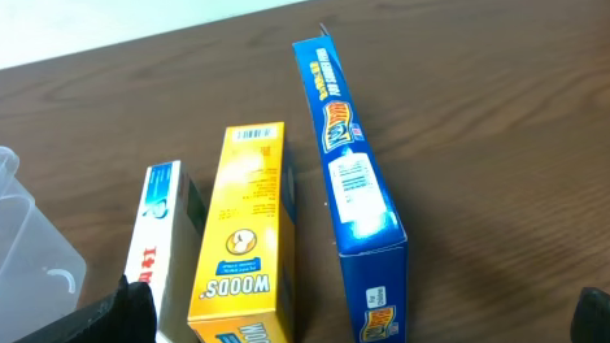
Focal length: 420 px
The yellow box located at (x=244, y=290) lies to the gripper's left.
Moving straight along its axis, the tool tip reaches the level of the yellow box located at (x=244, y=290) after eight centimetres.
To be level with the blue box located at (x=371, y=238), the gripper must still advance six centimetres.
